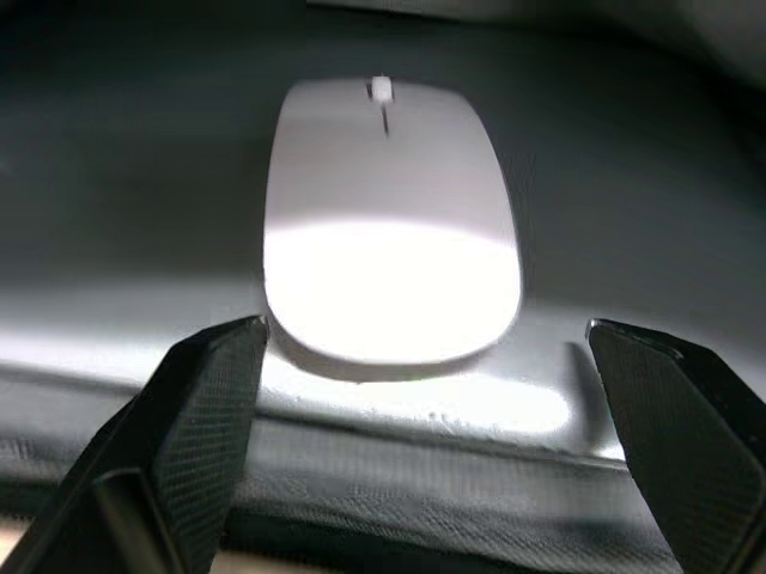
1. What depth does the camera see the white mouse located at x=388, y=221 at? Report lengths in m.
0.10 metres.
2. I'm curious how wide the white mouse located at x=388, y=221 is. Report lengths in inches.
2 inches.
